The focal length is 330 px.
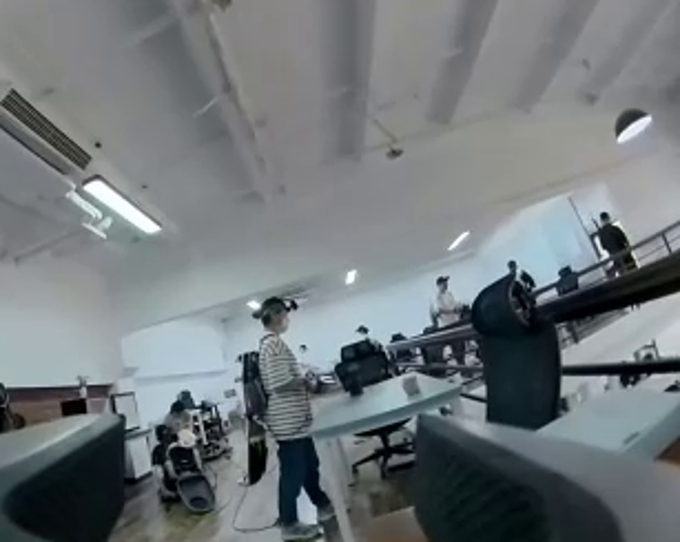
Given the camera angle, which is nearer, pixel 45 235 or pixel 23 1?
pixel 23 1

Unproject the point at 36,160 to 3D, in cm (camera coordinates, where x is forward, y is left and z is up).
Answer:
(158.9, 201.4, 75.3)

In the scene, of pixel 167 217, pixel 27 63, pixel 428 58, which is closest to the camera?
pixel 27 63

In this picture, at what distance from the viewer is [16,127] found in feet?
4.30

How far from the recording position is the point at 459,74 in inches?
146.35

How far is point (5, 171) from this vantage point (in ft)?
5.00

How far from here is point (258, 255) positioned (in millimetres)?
4311

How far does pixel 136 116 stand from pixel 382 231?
323.9cm

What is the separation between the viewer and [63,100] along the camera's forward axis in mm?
1845

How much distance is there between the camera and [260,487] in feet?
9.16

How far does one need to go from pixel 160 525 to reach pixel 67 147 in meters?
3.08

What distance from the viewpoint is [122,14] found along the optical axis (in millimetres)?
1568

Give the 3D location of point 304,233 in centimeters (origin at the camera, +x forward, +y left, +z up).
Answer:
(440.4, 46.3, 50.2)

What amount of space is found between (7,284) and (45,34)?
8.099 ft

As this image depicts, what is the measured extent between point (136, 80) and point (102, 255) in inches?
107.70

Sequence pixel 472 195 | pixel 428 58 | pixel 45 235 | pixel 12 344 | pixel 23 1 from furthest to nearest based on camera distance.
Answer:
pixel 472 195
pixel 428 58
pixel 45 235
pixel 12 344
pixel 23 1

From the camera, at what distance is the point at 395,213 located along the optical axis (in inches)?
178.46

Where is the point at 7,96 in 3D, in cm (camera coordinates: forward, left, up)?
(112.5, 179.2, 98.6)

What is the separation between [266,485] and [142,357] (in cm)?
277.9

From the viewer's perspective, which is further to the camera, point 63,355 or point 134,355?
point 134,355

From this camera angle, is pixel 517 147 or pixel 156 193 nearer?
pixel 156 193

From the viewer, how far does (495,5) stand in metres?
2.71

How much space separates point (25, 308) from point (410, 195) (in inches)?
192.71
